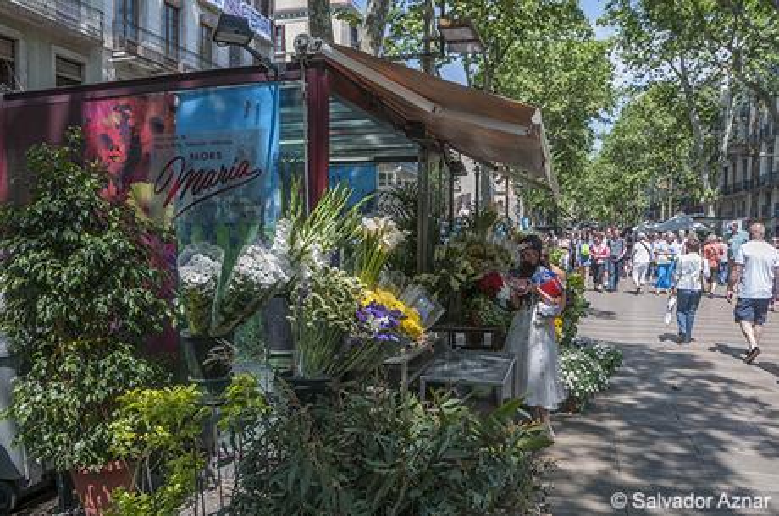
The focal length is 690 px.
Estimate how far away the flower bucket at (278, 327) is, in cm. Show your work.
Opposite edges: (275, 296), (280, 351)
Physical span ≈ 28.2 cm
Span in the image = √((280 − 275)² + (351 − 296)²) = 55 px
Depth = focal length × physical span / span in the image = 690 × 28.2 / 55 = 353.8 cm
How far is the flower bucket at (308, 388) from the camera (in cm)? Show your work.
Opposite edges: (279, 376), (331, 387)
Physical span ≈ 24.8 cm
Span in the image = √((331 − 279)² + (387 − 376)²) = 53 px
Depth = focal length × physical span / span in the image = 690 × 24.8 / 53 = 322.9 cm
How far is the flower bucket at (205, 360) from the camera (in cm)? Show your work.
Opposite edges: (211, 336), (211, 393)
Physical span ≈ 30.9 cm
Span in the image = 393 − 336 = 57 px
Depth = focal length × physical span / span in the image = 690 × 30.9 / 57 = 374.1 cm
